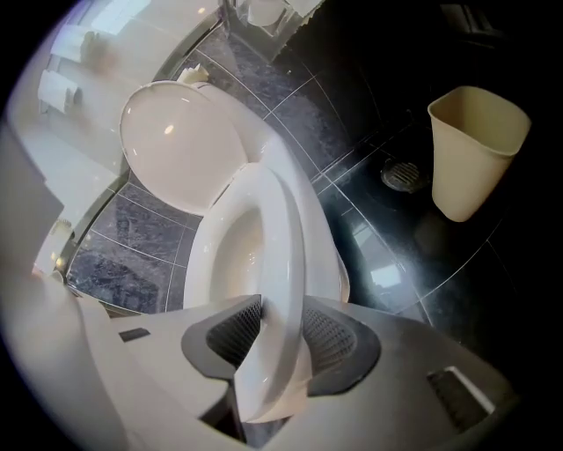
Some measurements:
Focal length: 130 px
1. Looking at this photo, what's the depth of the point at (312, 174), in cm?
69.7 centimetres.
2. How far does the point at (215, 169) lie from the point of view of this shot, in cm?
32.6 centimetres.
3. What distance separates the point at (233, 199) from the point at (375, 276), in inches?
19.1 inches.
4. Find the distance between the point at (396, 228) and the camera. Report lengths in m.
0.376 metres.
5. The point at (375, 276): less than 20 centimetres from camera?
No.
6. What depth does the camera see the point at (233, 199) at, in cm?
29.8 centimetres.
